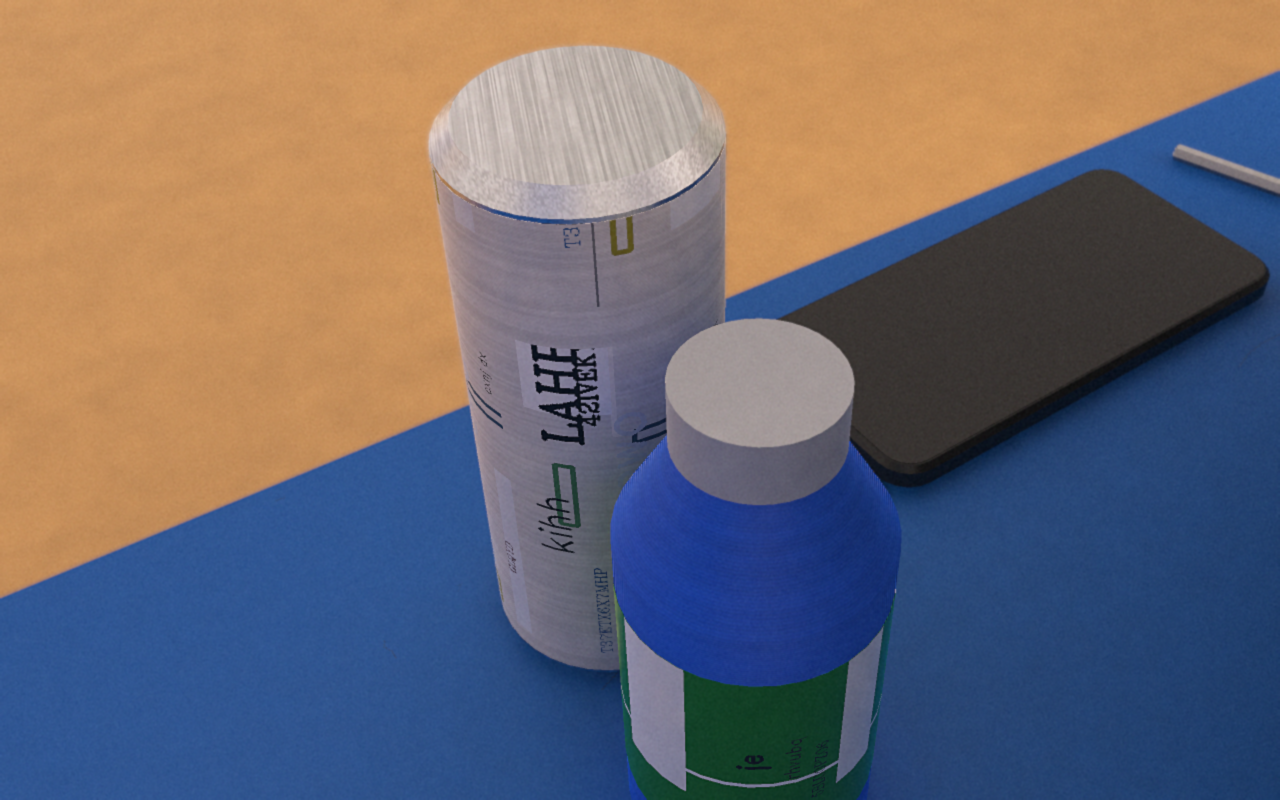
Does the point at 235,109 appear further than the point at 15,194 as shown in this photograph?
Yes

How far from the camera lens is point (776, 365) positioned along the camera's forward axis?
23.1 cm

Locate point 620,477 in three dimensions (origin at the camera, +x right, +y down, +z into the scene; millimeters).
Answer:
(-4, 15, 281)

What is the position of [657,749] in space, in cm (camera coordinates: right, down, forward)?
(0.3, 6.5, 27.0)

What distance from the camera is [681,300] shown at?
258 mm

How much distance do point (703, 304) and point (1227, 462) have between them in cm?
17.7

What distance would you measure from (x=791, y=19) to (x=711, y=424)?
1645 mm

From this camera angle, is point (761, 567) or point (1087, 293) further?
point (1087, 293)

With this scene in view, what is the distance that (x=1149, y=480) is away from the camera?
0.366 metres

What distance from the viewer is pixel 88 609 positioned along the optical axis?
0.348 metres

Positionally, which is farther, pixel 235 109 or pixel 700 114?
pixel 235 109

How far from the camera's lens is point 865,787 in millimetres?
292

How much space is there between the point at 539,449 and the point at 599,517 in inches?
0.82

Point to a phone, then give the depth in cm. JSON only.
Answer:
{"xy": [1023, 319], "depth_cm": 40.0}

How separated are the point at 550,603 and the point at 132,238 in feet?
4.319

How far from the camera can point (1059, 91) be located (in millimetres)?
1646

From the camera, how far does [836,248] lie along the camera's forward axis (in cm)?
145.1

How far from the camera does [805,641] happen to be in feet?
0.773
